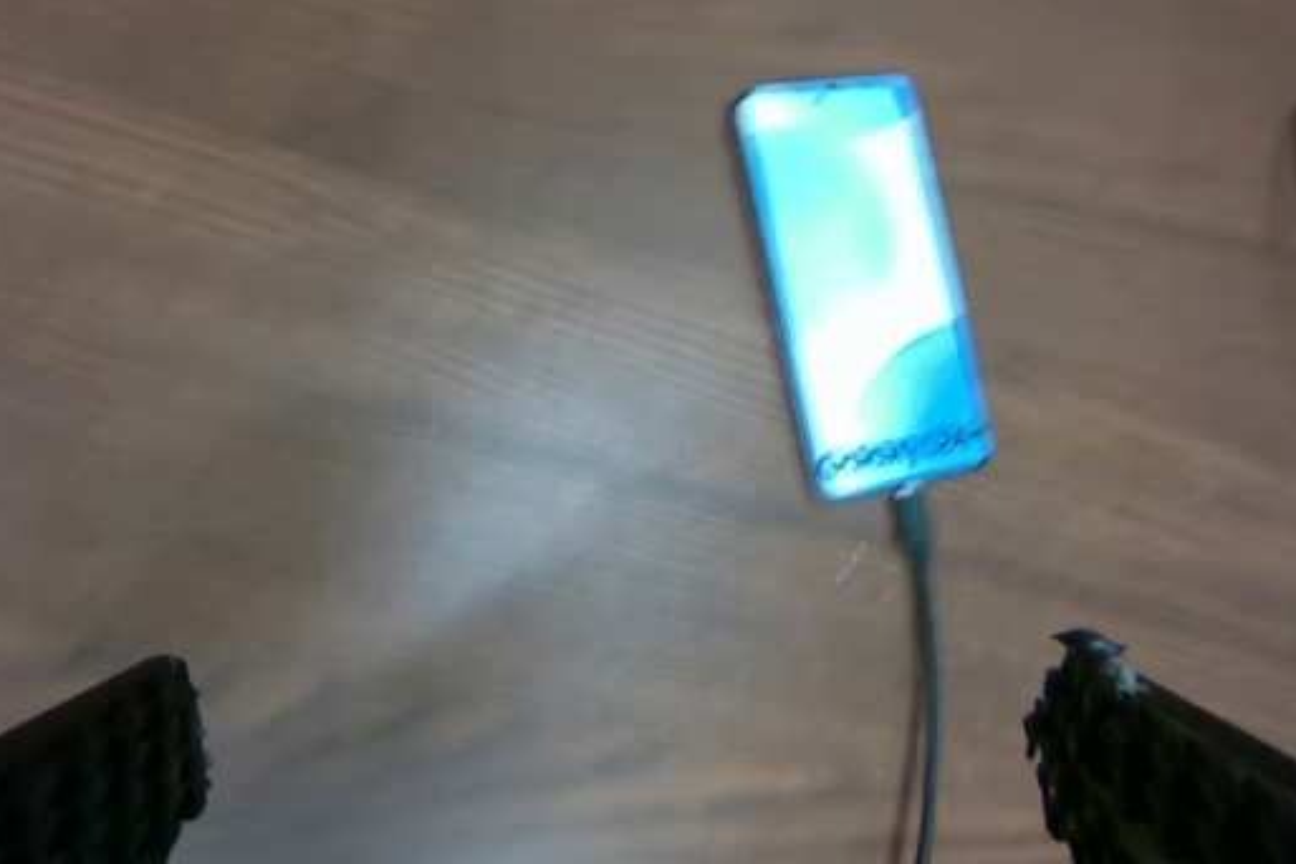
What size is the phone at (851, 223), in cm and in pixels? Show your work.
Actual size: about 15.7 cm
Edge pixels: (820, 80), (907, 482)
Size in the image = sqrt((907 - 820)^2 + (482 - 80)^2) = 411 px
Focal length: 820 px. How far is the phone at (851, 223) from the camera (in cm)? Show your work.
Depth = focal length * actual size / size in the image = 820 * 15.7 / 411 = 31.3 cm
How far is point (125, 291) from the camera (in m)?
0.257
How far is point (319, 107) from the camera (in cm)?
27.8
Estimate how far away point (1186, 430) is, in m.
0.347
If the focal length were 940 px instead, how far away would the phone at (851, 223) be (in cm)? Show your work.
Depth = focal length * actual size / size in the image = 940 * 15.7 / 411 = 35.9 cm
